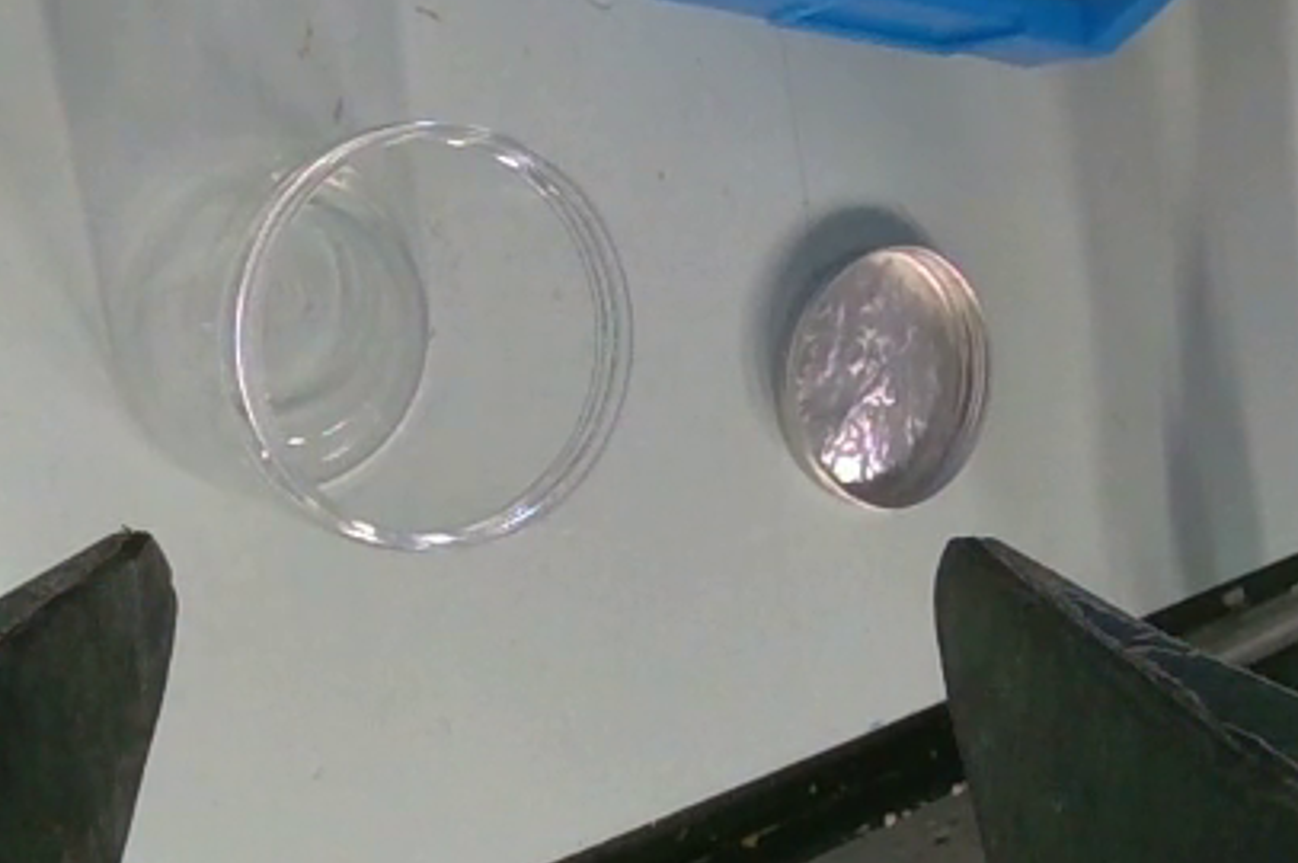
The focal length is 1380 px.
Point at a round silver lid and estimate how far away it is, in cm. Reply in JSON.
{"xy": [887, 337], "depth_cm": 45.4}
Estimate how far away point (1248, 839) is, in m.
0.081
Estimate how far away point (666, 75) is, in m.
0.406
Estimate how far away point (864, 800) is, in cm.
47.2
